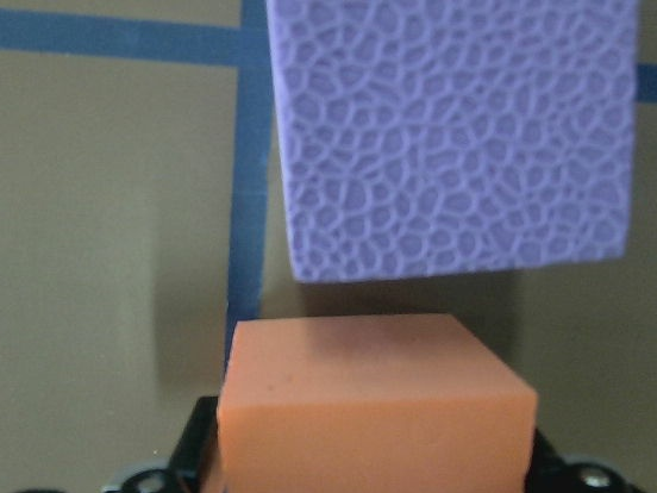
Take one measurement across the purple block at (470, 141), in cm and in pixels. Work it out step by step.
Actual span: about 5.9 cm
Edges: (280, 141), (633, 141)
Span in pixels = 633 - 280 = 353 px
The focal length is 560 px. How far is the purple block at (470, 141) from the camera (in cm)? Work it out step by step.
Distance from the camera = focal length * actual span / span in pixels = 560 * 5.9 / 353 = 9.4 cm
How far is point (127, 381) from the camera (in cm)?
16.6
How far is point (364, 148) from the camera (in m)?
0.091
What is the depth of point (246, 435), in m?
0.110
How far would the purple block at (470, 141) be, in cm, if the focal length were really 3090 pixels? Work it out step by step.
Distance from the camera = focal length * actual span / span in pixels = 3090 * 5.9 / 353 = 51.6 cm
